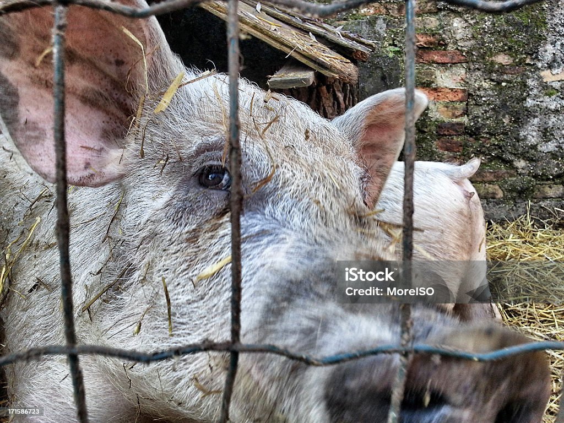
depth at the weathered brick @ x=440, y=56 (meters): 3.358
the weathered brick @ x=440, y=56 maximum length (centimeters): 23.0
